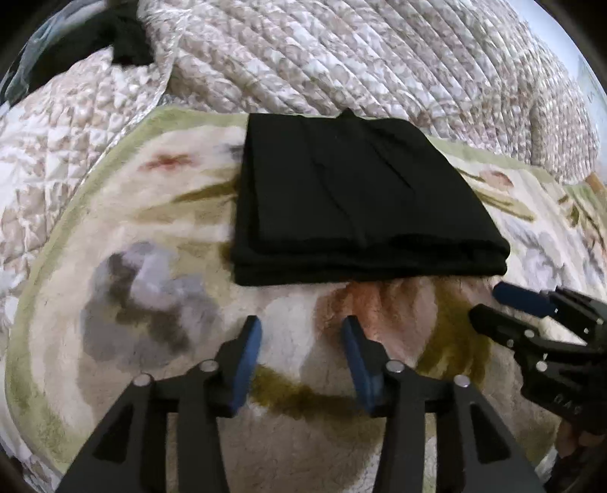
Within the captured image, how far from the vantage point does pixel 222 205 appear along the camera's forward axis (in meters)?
0.176

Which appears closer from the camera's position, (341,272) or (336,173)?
(341,272)

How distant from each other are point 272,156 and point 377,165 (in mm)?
86

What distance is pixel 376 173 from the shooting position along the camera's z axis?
0.166 meters

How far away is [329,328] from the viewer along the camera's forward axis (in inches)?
4.85

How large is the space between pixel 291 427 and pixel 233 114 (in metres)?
0.389

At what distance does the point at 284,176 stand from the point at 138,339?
140 millimetres

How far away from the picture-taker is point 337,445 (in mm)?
81

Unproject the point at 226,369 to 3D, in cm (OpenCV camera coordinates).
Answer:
(-2.7, 4.0, 7.6)

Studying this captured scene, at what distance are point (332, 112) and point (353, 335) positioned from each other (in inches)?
14.93

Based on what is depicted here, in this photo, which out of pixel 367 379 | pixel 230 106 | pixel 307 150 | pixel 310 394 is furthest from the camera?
pixel 230 106

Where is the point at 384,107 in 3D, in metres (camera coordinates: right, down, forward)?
(0.151, -0.274, 0.332)

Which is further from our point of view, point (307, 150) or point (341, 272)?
point (307, 150)

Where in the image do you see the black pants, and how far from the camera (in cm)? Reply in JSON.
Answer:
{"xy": [349, 197], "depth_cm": 14.6}

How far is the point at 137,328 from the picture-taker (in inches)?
4.06

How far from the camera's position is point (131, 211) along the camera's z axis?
6.07 inches

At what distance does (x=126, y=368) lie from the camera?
3.45 inches

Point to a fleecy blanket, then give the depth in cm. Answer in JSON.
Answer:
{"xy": [303, 435], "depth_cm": 8.4}

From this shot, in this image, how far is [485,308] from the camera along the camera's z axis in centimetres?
11.0
